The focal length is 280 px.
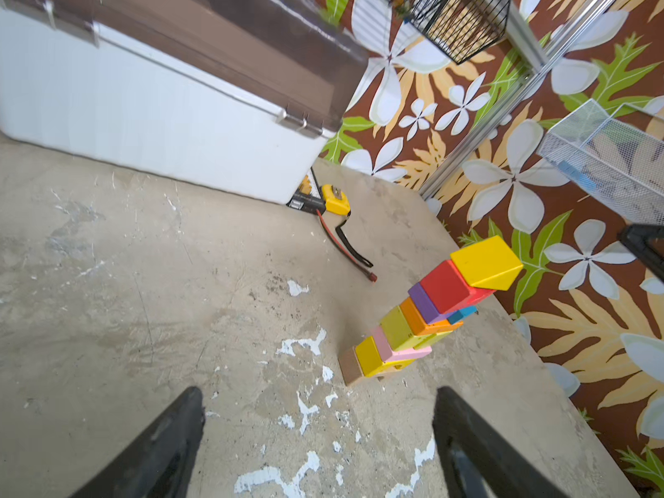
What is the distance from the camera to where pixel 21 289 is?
0.191 meters

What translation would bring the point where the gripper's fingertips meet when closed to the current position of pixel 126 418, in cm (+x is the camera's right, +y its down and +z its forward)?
(-13.4, 5.7, 8.9)

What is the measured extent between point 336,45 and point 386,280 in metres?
0.312

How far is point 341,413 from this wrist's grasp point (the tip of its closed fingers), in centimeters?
20.7

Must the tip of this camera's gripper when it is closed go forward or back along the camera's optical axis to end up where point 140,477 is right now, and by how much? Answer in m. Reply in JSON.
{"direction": "back", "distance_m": 0.034}

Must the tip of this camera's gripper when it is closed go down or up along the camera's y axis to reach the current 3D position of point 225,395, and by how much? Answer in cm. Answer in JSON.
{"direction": "down", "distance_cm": 6.2}

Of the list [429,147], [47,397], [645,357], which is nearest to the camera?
[47,397]

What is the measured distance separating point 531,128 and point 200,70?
30.66 inches

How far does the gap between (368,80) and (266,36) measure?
14.54 inches

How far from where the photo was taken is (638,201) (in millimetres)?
495

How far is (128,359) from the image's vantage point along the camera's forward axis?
20.3cm

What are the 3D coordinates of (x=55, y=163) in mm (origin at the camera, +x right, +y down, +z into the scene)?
(-275, -79, 263)

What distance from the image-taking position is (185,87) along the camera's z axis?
0.844 ft

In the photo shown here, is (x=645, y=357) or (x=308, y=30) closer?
(x=308, y=30)

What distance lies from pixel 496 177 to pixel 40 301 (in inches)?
35.21

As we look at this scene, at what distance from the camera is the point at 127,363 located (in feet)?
0.660

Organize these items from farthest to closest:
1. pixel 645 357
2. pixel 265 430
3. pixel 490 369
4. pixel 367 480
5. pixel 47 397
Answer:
1. pixel 645 357
2. pixel 490 369
3. pixel 367 480
4. pixel 265 430
5. pixel 47 397

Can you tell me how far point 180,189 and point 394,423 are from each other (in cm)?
35.1

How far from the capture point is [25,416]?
15.8cm

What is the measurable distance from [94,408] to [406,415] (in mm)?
287

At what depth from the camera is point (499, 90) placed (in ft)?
2.377

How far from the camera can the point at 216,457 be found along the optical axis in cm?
19.9

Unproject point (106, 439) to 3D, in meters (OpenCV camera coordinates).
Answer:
(-0.144, 0.114, 0.172)

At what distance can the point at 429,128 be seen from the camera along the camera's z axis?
73.2 cm

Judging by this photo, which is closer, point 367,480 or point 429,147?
point 367,480

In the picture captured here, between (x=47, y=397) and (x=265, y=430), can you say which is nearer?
(x=47, y=397)

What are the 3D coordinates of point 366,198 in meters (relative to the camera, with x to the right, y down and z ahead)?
(0.075, -0.104, 0.621)
